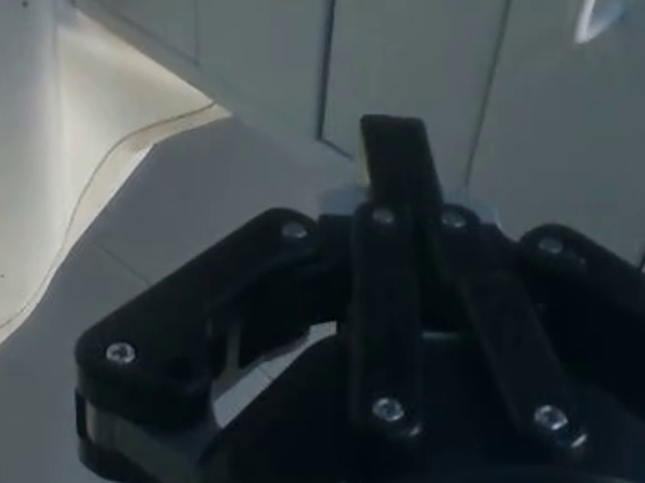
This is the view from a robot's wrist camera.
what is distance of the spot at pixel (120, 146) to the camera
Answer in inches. The spot at pixel (120, 146) sits about 26.6 in away.
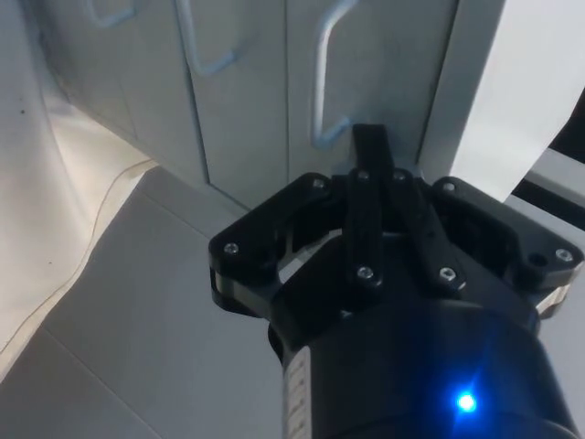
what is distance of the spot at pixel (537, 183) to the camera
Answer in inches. The spot at pixel (537, 183) sits about 59.8 in away.
